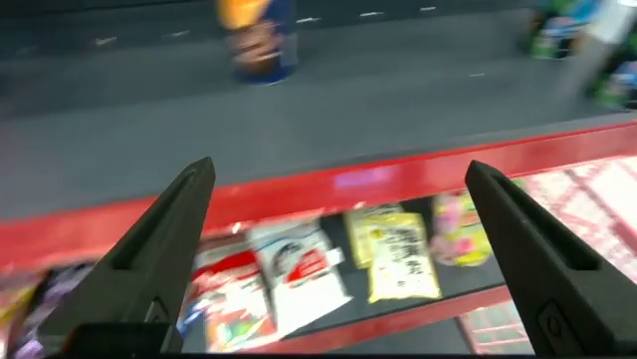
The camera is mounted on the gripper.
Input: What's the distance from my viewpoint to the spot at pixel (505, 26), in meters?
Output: Estimated at 0.485 meters.
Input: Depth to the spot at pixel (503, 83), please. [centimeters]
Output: The spot at pixel (503, 83) sits about 36.8 centimeters away.
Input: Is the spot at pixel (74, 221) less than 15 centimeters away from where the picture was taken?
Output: no
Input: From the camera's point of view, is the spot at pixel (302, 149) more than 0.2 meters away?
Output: yes
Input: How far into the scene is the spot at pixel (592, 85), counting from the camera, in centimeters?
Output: I'd say 35.9 centimeters.
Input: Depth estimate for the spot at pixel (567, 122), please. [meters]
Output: I'd estimate 0.314 meters.
